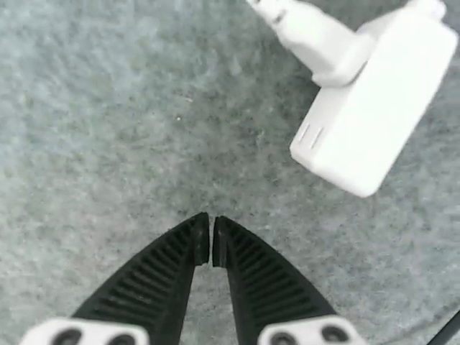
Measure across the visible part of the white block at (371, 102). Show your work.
Actual size ~ 4.7 cm
Endpoints: (325, 178), (426, 14)
Size in the image = sqrt((426 - 325)**2 + (178 - 14)**2) = 193 px
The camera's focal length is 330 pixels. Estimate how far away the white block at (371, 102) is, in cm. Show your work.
Depth = focal length * actual size / size in the image = 330 * 4.7 / 193 = 8.0 cm
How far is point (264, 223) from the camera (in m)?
0.127
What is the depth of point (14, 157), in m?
0.119
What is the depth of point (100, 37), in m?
0.107
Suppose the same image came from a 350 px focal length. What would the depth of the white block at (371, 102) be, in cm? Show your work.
Depth = focal length * actual size / size in the image = 350 * 4.7 / 193 = 8.5 cm
